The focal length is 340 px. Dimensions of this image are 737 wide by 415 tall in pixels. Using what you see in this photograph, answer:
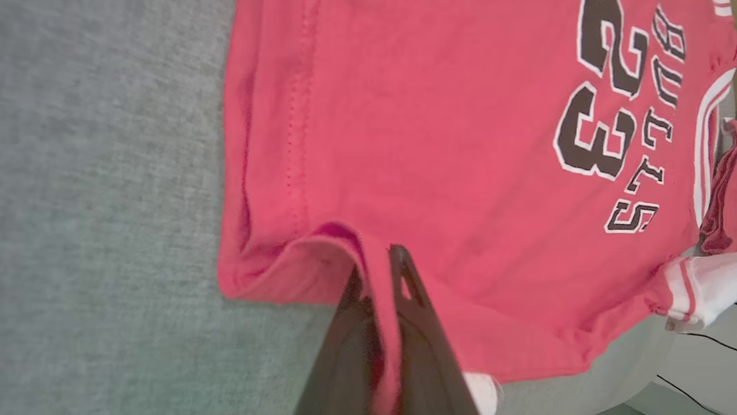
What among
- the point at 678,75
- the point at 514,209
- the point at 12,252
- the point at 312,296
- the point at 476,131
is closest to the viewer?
the point at 12,252

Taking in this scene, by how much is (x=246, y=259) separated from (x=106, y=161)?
4.1 centimetres

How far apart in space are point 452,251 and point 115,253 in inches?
4.48

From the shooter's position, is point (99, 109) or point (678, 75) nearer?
point (99, 109)

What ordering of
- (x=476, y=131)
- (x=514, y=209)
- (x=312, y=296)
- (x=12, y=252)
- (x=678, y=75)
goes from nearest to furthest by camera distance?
(x=12, y=252)
(x=312, y=296)
(x=476, y=131)
(x=514, y=209)
(x=678, y=75)

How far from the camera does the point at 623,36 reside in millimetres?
189

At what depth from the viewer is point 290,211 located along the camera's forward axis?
0.099m

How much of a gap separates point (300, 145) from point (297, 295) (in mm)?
46

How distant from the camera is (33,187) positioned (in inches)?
2.94

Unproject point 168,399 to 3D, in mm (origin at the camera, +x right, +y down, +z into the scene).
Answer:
(-60, 57, 99)

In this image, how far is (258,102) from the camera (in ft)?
0.305

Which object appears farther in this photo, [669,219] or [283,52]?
[669,219]

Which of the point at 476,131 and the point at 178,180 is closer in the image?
the point at 178,180

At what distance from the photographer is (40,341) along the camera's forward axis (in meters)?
0.080

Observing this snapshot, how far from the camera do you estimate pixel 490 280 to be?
0.162m

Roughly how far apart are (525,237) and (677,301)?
0.159 meters

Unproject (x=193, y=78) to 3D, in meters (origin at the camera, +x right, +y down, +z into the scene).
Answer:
(-0.043, -0.032, 0.088)

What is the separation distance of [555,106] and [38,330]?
7.92 inches

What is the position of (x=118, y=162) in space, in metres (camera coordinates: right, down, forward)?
(-0.059, -0.010, 0.082)

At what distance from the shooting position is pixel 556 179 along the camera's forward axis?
17.2 centimetres

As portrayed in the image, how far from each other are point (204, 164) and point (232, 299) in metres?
0.040

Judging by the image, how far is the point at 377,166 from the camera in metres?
0.119

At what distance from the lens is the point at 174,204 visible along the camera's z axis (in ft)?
0.296
